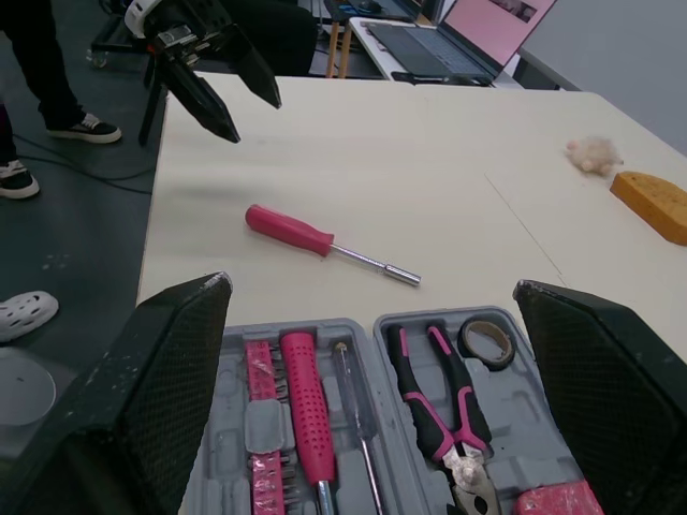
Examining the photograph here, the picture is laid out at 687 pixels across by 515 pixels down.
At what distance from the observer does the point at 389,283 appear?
1.227 feet

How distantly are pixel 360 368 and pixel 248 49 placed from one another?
290 mm

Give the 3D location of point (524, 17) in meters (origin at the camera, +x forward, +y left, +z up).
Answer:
(1.046, -0.455, 0.612)

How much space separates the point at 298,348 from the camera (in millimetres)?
296

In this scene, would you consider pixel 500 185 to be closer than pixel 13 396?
No

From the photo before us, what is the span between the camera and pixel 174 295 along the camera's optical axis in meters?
0.080

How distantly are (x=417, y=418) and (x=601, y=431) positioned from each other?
214 millimetres

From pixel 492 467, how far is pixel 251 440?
5.85 inches

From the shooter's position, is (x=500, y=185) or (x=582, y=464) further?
(x=500, y=185)

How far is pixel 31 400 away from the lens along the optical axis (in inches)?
12.90

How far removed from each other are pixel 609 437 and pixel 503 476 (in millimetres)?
219

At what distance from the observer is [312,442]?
0.248m

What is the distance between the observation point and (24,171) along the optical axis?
1371 millimetres

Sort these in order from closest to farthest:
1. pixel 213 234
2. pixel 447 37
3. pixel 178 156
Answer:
pixel 213 234, pixel 178 156, pixel 447 37

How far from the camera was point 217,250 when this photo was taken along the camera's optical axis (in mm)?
380

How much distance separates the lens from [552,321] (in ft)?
0.281

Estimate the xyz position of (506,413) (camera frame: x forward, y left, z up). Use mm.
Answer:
(283, -110, -106)

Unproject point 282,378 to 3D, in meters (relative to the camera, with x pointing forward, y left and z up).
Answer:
(0.287, 0.043, -0.082)

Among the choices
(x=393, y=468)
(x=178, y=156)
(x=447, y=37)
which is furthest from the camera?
(x=447, y=37)

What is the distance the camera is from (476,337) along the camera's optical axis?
1.090 feet

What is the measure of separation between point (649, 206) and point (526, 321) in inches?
20.98

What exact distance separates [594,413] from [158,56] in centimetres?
35.8

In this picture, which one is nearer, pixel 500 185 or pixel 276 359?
pixel 276 359
